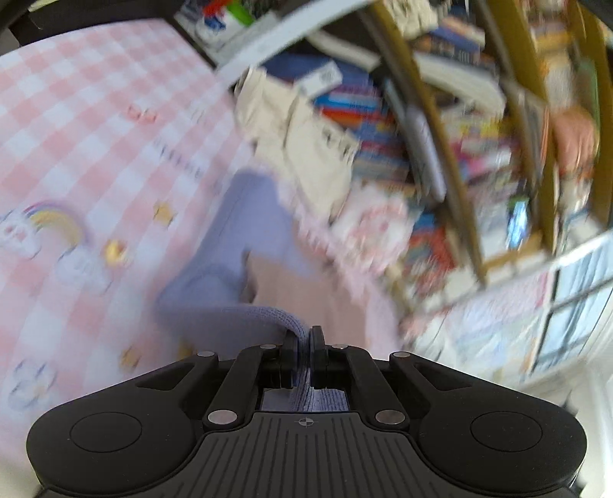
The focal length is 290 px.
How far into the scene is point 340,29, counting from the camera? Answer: about 474 mm
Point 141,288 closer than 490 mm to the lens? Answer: yep
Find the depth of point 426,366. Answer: about 84 mm
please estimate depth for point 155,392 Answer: about 64 mm
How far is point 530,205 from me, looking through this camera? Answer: about 631 mm
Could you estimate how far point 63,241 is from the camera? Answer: about 146 mm
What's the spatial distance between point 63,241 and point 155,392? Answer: about 162 mm
